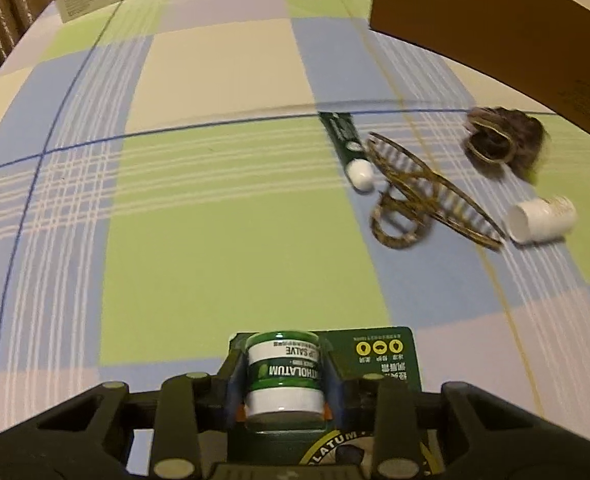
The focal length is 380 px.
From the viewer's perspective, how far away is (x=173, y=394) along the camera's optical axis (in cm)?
8.6

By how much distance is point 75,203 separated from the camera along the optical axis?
0.23 metres

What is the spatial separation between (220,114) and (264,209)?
0.10 meters

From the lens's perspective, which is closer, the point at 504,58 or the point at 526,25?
the point at 526,25

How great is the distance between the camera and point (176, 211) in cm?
22.6

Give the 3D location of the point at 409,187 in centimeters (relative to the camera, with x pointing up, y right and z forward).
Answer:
(3.4, 7.3, 23.6)

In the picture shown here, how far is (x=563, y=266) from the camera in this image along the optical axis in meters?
0.21

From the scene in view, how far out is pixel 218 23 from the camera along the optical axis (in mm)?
369

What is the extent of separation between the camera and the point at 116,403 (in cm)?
7.9

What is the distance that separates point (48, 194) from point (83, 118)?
84mm

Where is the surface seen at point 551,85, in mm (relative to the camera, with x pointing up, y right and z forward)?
(159, 255, 298)

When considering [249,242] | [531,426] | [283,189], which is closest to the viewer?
[531,426]

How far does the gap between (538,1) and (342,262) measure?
30.3cm

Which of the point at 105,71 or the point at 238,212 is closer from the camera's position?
the point at 238,212

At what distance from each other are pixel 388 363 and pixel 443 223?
11.0 cm

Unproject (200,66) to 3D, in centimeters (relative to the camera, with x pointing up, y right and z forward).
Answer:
(16.0, -8.5, 31.8)

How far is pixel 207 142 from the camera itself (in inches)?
10.28

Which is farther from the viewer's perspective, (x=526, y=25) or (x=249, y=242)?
(x=526, y=25)

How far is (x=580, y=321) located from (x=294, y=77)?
0.29 meters

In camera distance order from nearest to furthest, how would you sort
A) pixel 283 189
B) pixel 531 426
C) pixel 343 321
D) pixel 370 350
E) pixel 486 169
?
1. pixel 531 426
2. pixel 370 350
3. pixel 343 321
4. pixel 283 189
5. pixel 486 169

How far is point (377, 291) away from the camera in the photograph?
199mm

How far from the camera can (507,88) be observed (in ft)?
1.07

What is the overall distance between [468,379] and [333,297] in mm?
83
